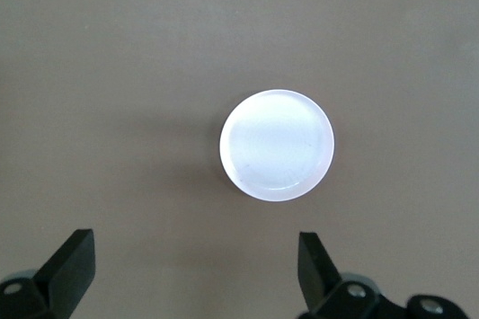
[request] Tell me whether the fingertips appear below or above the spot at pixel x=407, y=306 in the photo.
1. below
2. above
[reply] 2
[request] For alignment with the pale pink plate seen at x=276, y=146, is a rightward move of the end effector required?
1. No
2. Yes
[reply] 2
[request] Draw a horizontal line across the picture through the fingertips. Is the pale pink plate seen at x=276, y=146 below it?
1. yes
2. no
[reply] 2
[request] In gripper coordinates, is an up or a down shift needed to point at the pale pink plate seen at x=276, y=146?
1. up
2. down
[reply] 2
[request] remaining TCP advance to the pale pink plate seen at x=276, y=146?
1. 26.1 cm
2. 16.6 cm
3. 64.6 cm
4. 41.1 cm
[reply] 4
